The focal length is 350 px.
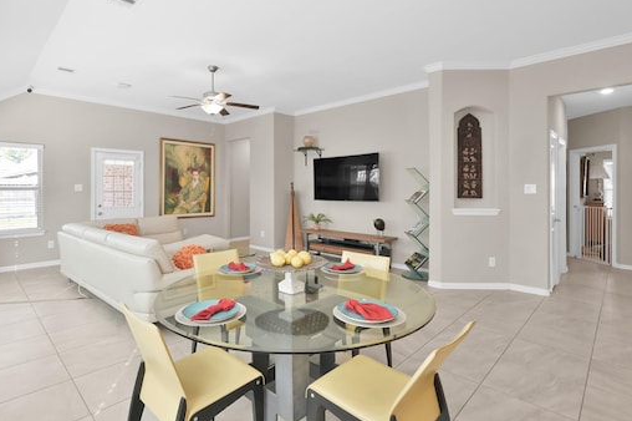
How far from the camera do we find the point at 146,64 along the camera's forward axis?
3.98 meters

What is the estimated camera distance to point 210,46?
355 cm

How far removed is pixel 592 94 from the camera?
16.5ft

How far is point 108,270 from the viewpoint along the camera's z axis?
127 inches

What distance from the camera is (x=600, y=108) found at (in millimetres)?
5938

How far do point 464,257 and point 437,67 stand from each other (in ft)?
7.76

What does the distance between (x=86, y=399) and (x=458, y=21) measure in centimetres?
412

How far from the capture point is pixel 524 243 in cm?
435

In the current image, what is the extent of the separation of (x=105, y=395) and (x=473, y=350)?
2.61 meters

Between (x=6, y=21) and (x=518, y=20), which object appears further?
(x=518, y=20)

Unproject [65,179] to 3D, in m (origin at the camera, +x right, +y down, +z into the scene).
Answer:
(-4.04, -0.49, 5.19)

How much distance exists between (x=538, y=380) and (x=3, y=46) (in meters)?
4.94

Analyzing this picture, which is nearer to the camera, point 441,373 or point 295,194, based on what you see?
point 441,373

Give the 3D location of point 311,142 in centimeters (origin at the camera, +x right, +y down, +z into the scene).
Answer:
(-10, -124, 622)

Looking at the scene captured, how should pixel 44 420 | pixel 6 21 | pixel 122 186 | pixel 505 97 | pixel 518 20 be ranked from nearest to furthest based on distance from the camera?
pixel 44 420 → pixel 6 21 → pixel 518 20 → pixel 505 97 → pixel 122 186

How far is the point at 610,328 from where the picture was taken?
3.42 m

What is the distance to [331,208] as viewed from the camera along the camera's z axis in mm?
6334

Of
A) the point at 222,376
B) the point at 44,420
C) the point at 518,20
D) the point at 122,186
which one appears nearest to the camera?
the point at 222,376

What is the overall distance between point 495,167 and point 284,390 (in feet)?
12.8

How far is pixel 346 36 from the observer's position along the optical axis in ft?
11.4

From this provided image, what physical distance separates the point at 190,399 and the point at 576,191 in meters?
7.50

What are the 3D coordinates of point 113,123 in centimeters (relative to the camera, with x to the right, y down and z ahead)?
(-356, -152, 568)

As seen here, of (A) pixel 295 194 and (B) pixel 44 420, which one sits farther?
(A) pixel 295 194
